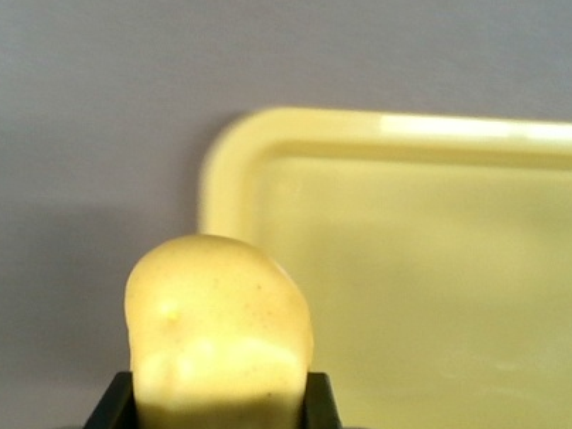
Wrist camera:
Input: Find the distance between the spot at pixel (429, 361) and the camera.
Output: About 29.8 centimetres.
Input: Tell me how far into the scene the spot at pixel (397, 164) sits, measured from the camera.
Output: Depth: 27.9 centimetres.
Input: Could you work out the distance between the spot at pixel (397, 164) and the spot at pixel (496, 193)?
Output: I'd say 5.4 centimetres.
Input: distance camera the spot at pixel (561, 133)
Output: Approximately 27.3 centimetres.
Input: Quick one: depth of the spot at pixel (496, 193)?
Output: Estimated at 28.7 centimetres.
